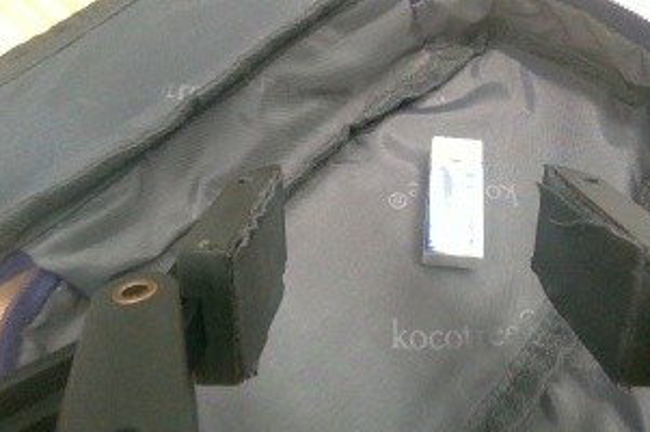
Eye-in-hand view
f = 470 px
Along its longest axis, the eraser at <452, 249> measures 4cm.
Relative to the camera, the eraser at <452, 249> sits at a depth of 14cm.
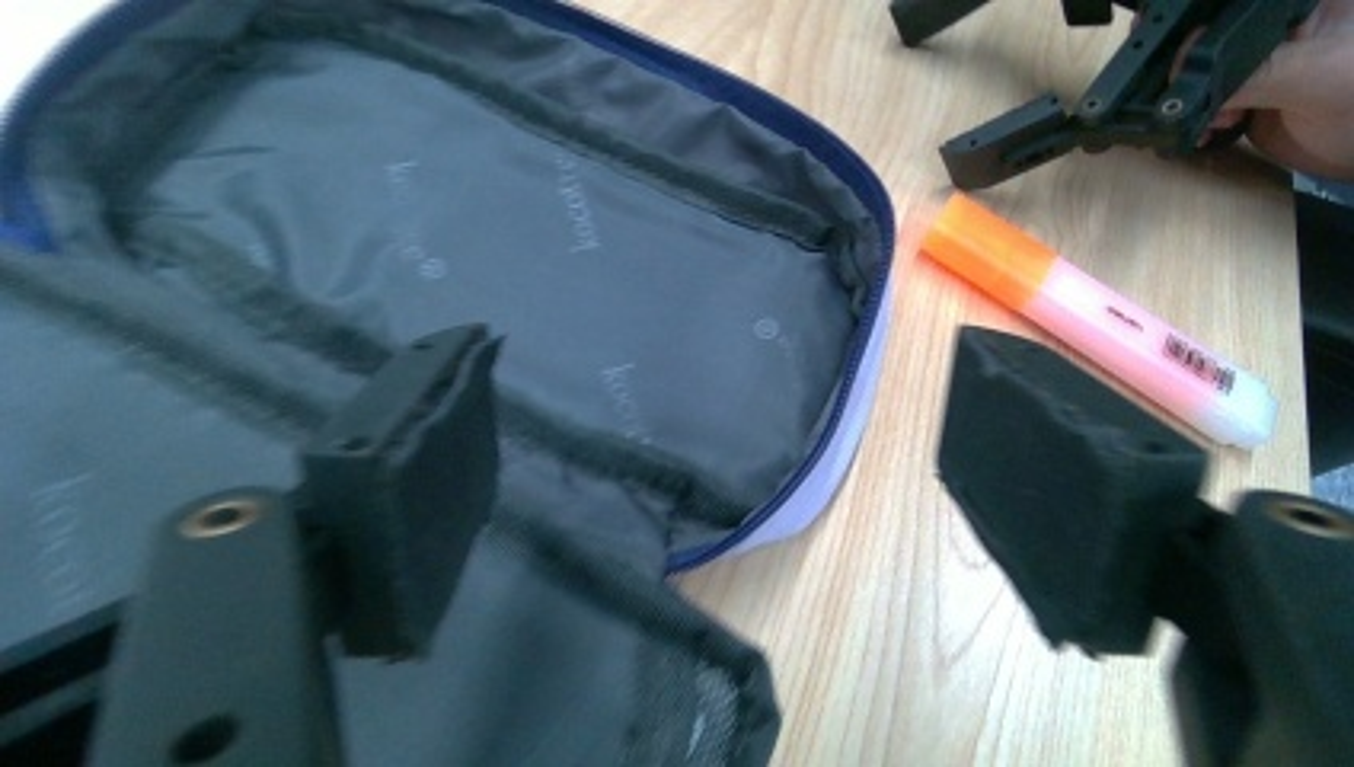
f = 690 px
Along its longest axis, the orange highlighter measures 12cm.
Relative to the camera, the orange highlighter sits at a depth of 22cm.
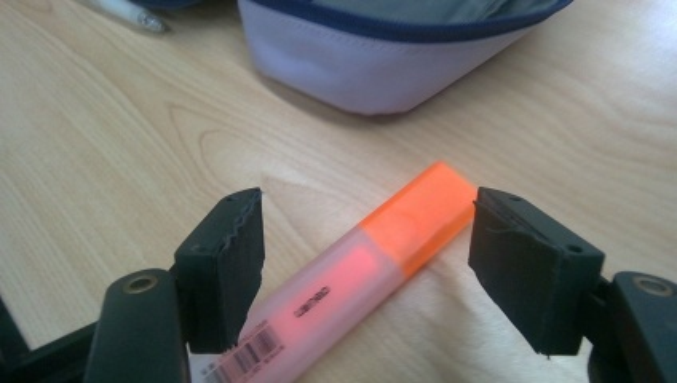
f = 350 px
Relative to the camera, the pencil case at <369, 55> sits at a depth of 13cm.
